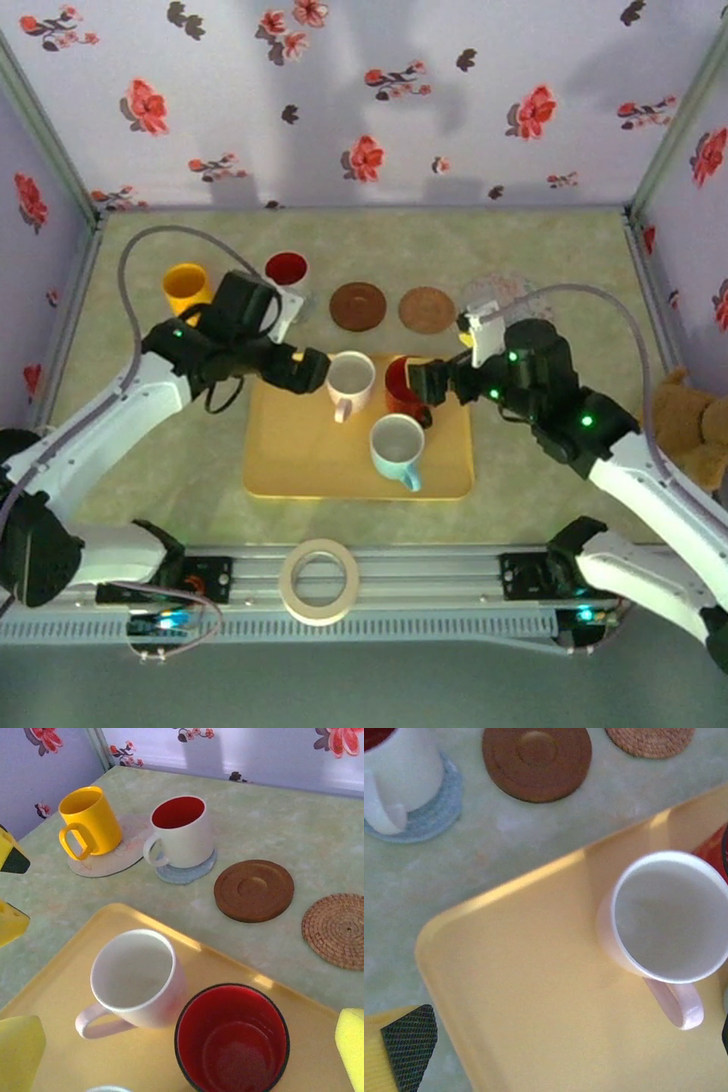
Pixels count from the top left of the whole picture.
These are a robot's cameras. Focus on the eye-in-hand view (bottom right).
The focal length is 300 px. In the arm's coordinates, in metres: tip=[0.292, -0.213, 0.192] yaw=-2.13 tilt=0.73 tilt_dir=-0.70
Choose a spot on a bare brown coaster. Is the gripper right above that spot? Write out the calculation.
Bare brown coaster: at (535, 759)
Going straight down, the gripper lands at: (555, 984)
Error right in the image ≈ -0.026 m
Error up in the image ≈ 0.217 m
Image right, in the arm's axes = (cos(yaw), sin(yaw)) = (cos(-2.13), sin(-2.13)) = (-0.531, -0.848)
Image up, in the arm's axes = (-sin(yaw), cos(yaw)) = (0.848, -0.531)
Move = error right · image right + error up · image up = -0.026 · (-0.531, -0.848) + 0.217 · (0.848, -0.531) = (0.198, -0.093) m
New position = tip + move = (0.292, -0.213) + (0.198, -0.093) = (0.490, -0.306) m
Length of the move = √(0.198² + (-0.093)²) = 0.219 m
Lined up (within 0.02 m)? 0.219 ≥ 0.02, so no
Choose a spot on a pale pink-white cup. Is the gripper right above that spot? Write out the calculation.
Pale pink-white cup: at (673, 918)
Going straight down, the gripper lands at: (555, 984)
Error right in the image ≈ 0.092 m
Error up in the image ≈ 0.054 m
Image right, in the arm's axes = (cos(yaw), sin(yaw)) = (cos(-2.13), sin(-2.13)) = (-0.531, -0.848)
Image up, in the arm's axes = (-sin(yaw), cos(yaw)) = (0.848, -0.531)
Move = error right · image right + error up · image up = 0.092 · (-0.531, -0.848) + 0.054 · (0.848, -0.531) = (-0.003, -0.107) m
New position = tip + move = (0.292, -0.213) + (-0.003, -0.107) = (0.289, -0.320) m
Length of the move = √((-0.003)² + (-0.107)²) = 0.107 m
Lined up (within 0.02 m)? 0.107 ≥ 0.02, so no
